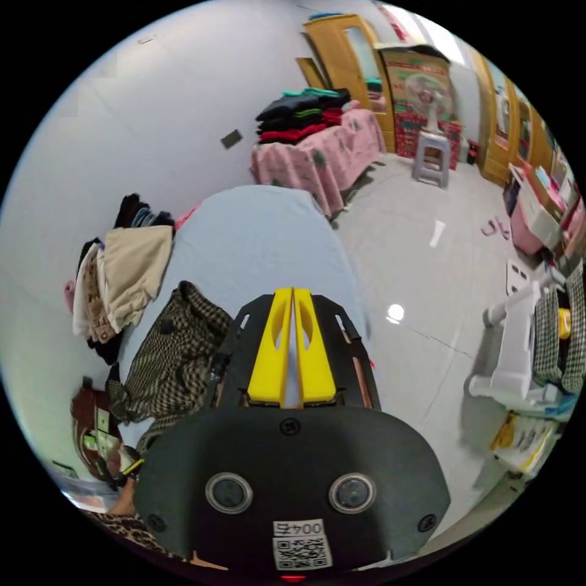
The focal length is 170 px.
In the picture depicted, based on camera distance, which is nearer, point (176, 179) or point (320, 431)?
point (320, 431)

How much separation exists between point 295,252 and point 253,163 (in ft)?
5.06

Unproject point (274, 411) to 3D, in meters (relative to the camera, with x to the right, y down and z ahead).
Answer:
(-0.006, 0.038, 0.049)

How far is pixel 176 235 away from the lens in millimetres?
845

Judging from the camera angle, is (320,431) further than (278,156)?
No

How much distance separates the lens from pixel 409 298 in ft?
3.58

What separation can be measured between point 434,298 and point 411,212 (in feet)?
3.01

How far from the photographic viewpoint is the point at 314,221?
43.5cm

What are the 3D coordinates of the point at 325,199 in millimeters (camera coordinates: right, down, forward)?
(293, -864, 1345)

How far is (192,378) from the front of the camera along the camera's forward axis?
0.36 meters

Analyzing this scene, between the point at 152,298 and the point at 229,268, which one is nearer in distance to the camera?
the point at 229,268

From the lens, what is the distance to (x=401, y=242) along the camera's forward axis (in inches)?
50.06

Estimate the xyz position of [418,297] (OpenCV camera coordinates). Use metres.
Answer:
(0.933, 0.004, 1.058)

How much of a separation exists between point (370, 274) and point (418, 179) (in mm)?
1549

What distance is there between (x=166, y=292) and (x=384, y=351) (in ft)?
4.34

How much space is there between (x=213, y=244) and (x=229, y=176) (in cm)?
116.0

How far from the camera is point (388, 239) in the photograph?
1.34 metres

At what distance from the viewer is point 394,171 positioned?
1.63m

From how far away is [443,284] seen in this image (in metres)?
0.99

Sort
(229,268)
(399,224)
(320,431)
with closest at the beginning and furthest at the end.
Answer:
(320,431)
(229,268)
(399,224)

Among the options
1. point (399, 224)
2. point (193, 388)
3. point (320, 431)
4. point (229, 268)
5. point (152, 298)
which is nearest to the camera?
point (320, 431)

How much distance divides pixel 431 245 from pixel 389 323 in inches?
31.89

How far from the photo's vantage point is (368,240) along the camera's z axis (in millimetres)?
1418
